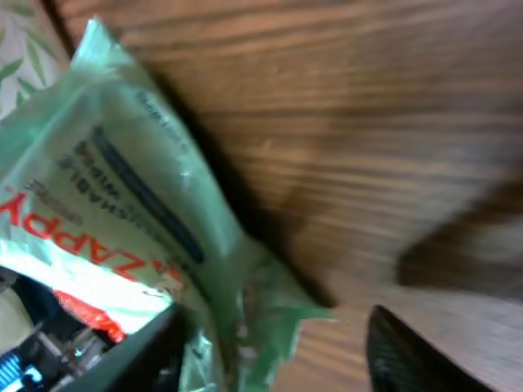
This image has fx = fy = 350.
### gripper has to go right for the mint-green packet near x=75, y=195? Reply YES or NO.
NO.

### How far ahead of the fingertips is the mint-green packet near x=75, y=195, measured along the gripper's pointing direction (cm)?
Approx. 1.5 centimetres.

### in gripper frame, up/down to the mint-green packet near x=75, y=195 (cm)?
3.1 centimetres up.

